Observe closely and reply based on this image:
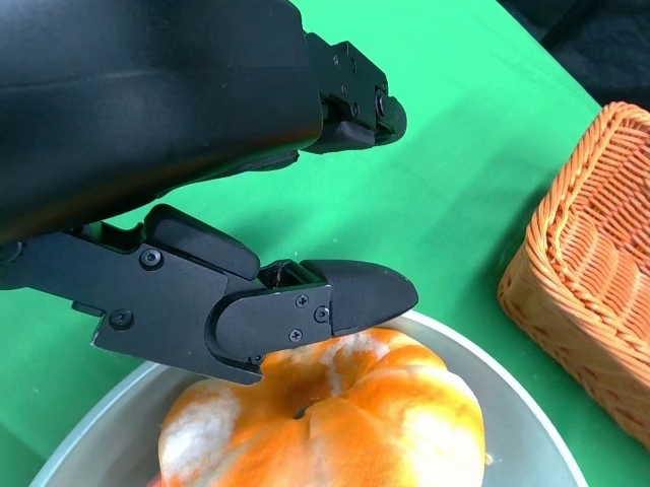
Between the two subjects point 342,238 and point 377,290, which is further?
point 342,238

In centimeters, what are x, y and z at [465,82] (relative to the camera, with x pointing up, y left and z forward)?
(15.0, -12.4, 36.5)

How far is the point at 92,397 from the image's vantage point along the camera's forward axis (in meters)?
0.200

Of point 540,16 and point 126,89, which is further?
point 540,16

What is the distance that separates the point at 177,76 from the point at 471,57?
386mm

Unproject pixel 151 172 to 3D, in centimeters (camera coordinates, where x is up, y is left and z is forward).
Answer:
(1.2, 3.0, 6.6)

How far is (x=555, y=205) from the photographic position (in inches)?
8.49

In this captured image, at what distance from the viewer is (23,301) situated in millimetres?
208

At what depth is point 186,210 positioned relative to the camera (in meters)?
0.248

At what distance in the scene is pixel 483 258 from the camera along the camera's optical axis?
295 millimetres

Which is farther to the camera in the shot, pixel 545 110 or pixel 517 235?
pixel 545 110

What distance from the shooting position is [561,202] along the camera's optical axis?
22.0 cm

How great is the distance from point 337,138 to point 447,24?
0.333m

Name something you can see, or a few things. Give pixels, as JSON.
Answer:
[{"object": "bread", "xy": [345, 427]}]

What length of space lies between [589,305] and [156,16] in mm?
213

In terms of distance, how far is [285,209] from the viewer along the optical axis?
0.265 metres

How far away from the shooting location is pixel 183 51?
0.068 metres

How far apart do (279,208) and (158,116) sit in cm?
20.0
